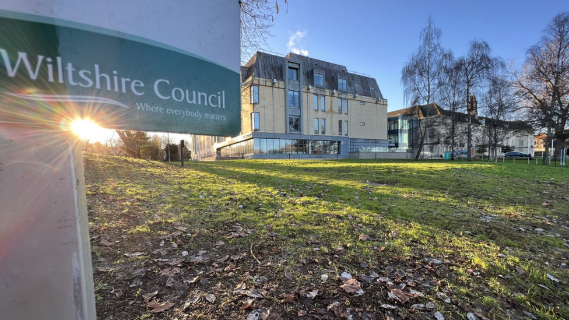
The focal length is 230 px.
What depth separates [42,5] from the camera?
3.66 feet

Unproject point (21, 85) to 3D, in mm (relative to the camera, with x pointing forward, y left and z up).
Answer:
(1071, 1245, 353)

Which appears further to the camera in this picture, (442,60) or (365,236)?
(442,60)

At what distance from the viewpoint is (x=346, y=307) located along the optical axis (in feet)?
6.99

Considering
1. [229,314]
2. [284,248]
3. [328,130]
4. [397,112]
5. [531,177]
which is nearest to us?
[229,314]

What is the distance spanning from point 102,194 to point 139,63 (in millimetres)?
5692

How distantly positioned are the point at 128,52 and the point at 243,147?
103 feet

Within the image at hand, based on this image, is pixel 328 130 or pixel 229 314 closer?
pixel 229 314

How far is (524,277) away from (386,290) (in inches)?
72.1

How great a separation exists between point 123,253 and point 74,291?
1954 millimetres

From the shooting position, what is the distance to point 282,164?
15.4 m

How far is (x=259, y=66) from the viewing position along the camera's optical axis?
29.8 m

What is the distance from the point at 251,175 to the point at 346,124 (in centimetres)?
3050

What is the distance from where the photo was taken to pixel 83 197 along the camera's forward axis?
139 centimetres

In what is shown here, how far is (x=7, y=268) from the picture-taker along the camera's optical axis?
1172 mm

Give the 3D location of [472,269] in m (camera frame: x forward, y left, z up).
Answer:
(2.82, -2.34, -1.36)

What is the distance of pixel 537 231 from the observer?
167 inches

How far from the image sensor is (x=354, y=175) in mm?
10289

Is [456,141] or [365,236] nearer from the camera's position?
[365,236]

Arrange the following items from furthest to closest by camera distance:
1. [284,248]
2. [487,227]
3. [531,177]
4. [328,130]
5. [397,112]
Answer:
1. [397,112]
2. [328,130]
3. [531,177]
4. [487,227]
5. [284,248]

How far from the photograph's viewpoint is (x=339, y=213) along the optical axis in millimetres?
4773

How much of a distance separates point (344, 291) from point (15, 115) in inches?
110

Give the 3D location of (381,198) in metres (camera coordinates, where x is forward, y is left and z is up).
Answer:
(6.14, -2.63, -1.04)
